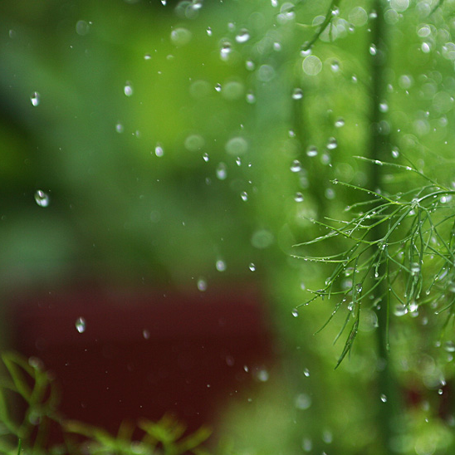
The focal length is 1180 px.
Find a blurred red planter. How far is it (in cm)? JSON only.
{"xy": [143, 349], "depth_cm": 122.8}
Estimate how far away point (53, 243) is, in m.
1.492
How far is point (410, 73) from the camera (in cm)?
95.7
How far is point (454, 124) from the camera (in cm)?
92.9
